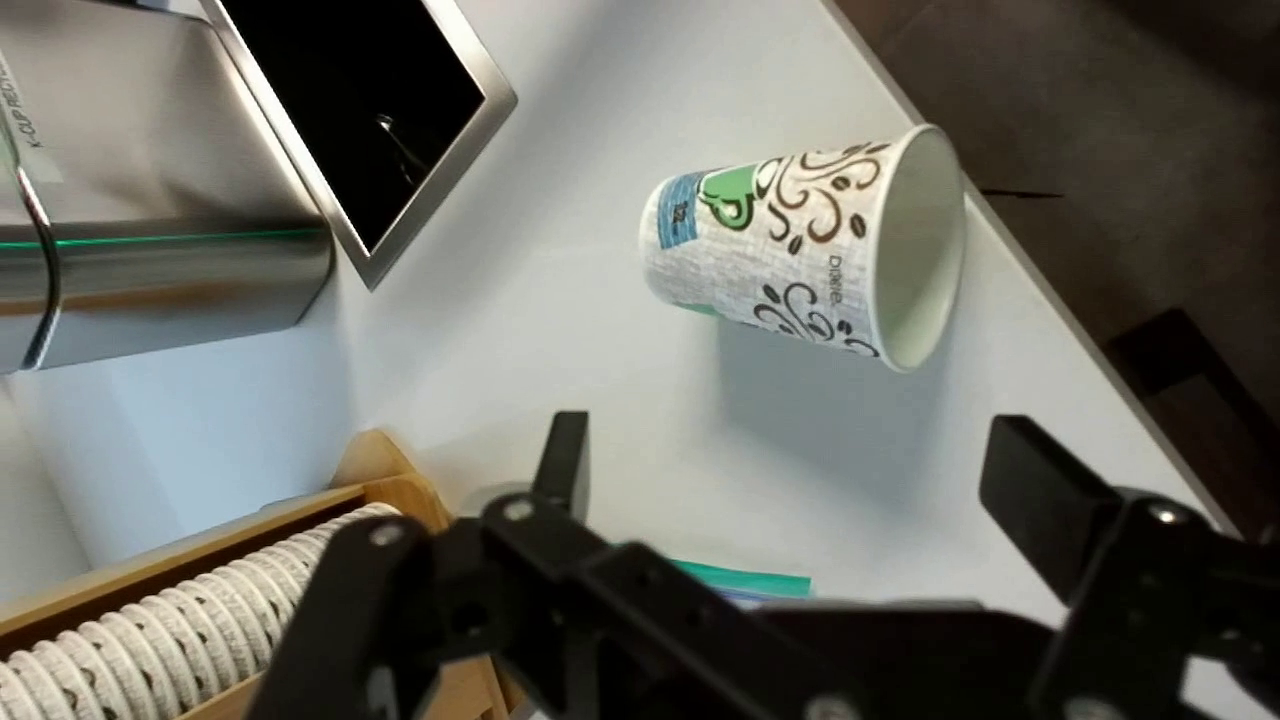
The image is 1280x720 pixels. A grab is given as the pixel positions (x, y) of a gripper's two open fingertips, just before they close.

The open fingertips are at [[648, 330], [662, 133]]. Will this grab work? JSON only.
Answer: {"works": false, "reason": "slips"}

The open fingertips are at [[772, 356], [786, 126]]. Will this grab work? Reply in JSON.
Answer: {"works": true}

